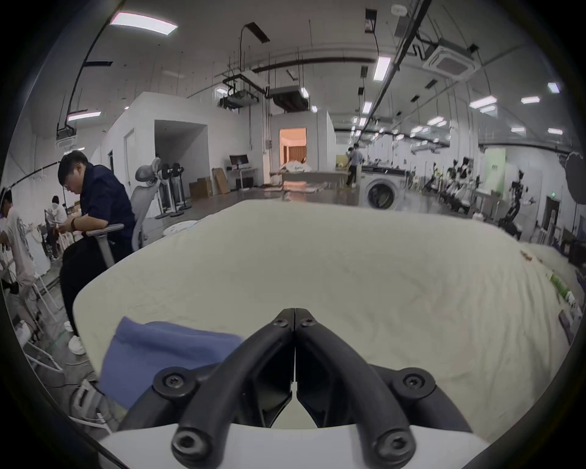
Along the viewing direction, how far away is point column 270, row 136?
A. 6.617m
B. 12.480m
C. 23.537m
A
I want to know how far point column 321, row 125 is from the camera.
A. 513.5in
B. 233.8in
B
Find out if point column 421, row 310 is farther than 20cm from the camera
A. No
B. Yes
B
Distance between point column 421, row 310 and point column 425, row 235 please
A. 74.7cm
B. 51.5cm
B
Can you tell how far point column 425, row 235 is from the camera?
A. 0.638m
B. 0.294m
A
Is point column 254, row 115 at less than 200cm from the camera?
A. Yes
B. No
B
